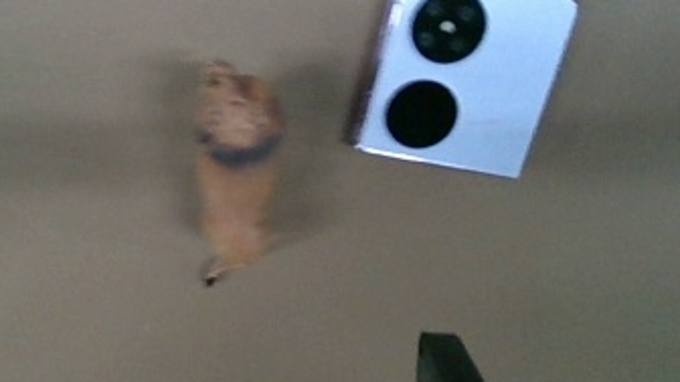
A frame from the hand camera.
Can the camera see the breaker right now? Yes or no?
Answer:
no
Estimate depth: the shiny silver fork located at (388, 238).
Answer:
I don't see a shiny silver fork.
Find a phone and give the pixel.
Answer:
(468, 71)
